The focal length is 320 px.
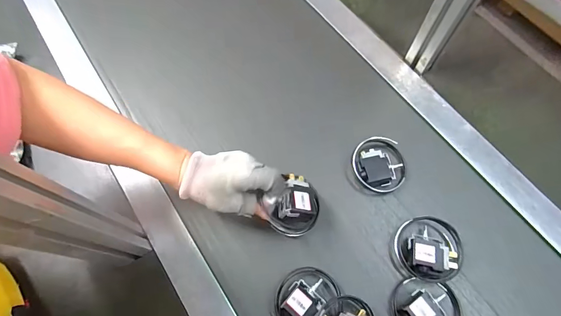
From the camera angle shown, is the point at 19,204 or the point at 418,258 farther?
the point at 418,258

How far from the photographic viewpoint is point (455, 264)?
0.404m

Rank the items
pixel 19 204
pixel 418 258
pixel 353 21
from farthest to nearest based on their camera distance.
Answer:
pixel 353 21 → pixel 418 258 → pixel 19 204

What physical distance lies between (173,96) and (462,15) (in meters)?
1.580

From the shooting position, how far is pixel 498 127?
20.43 inches

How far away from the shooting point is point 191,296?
40.2 cm

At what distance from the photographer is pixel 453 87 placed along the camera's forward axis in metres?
0.532

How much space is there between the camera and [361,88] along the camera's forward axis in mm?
567

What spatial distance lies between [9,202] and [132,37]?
1.591 meters

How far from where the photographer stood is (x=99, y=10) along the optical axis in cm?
146.1

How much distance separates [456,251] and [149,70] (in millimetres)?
1669

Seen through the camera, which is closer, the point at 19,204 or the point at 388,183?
the point at 19,204

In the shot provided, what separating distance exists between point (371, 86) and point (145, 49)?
1.406m

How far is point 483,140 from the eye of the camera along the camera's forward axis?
482 mm

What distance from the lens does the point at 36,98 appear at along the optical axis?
303 mm

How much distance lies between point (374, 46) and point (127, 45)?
4.694 feet

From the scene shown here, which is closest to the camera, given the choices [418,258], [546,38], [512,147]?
[418,258]

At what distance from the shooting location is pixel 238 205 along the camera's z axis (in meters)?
0.368

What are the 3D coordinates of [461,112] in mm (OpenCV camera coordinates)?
(292, -74, 521)

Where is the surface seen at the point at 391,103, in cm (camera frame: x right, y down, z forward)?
(18.3, -9.0, 53.2)

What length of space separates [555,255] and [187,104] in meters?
1.677

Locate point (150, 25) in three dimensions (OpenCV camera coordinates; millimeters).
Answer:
(-616, -627, 1526)

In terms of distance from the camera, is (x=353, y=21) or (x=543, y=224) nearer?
(x=543, y=224)
